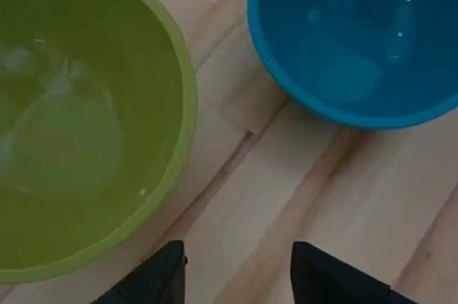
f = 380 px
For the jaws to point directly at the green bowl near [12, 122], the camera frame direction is up.
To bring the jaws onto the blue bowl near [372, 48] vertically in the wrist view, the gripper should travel 0.065 m up.
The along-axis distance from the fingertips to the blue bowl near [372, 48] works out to 0.214 m.
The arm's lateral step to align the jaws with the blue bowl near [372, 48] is 0.112 m to the right.
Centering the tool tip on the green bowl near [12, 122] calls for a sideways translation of 0.154 m to the left.
